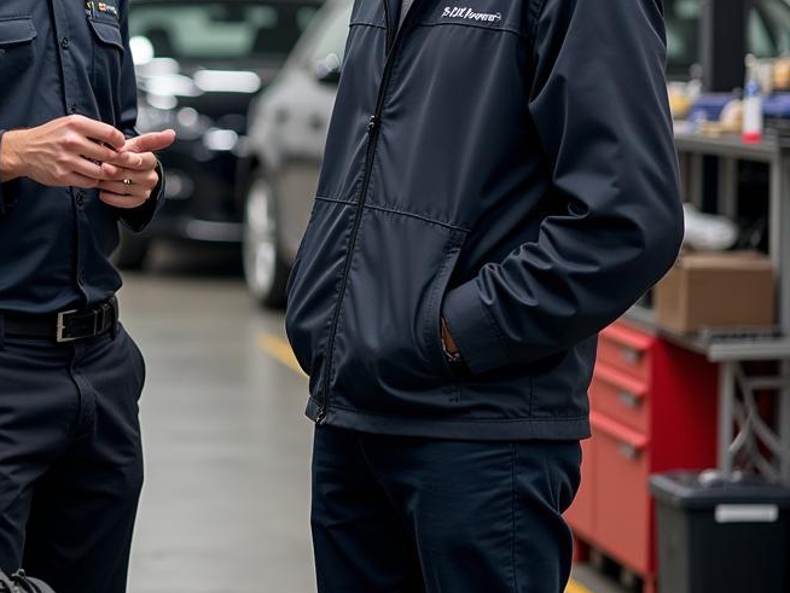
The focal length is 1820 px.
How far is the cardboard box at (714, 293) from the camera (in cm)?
423.0
